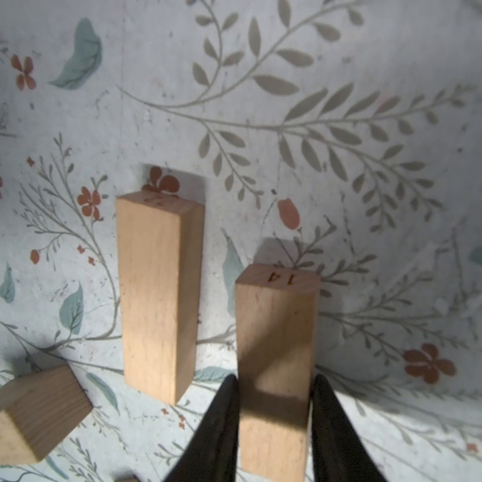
Would the pale wood block at pixel [160, 221] survive a crop that discards the right half of the image? yes
Would cropping away the left half of this picture keep the pale wood block at pixel [160, 221] in view? no
